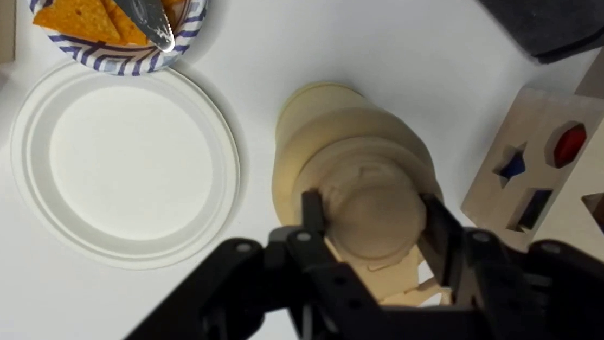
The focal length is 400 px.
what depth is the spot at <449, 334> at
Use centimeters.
8.8
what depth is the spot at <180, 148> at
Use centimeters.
40.0
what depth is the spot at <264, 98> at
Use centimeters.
39.1
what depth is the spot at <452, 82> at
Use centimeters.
39.1
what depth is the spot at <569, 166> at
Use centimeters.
29.1
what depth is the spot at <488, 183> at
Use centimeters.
39.6
